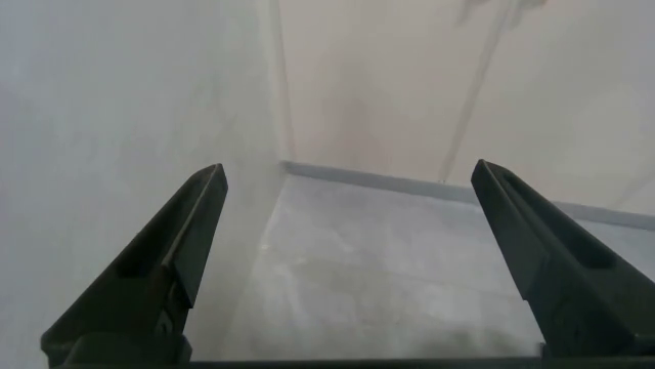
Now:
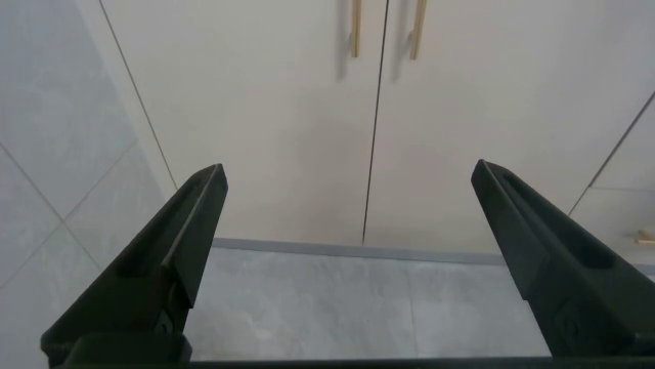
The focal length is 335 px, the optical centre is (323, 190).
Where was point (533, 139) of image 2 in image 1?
[629, 94]
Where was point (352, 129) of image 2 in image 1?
[459, 73]
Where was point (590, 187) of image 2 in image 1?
out of view
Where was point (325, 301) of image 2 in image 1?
[400, 229]
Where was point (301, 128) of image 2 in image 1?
[413, 69]
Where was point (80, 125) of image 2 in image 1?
[239, 51]
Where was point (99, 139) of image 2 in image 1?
[248, 65]
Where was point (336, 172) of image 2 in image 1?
[434, 112]
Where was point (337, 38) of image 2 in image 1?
out of view
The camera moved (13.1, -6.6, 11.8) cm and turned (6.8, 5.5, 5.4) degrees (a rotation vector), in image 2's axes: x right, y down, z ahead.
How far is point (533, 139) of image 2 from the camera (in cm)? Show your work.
Same point in image 1: (629, 94)
Lens distortion: too large to triangulate
Depth by eye ≈ 54.3 cm
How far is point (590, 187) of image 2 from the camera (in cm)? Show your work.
Same point in image 1: out of view, so can't triangulate
Depth by eye ≈ 59.7 cm
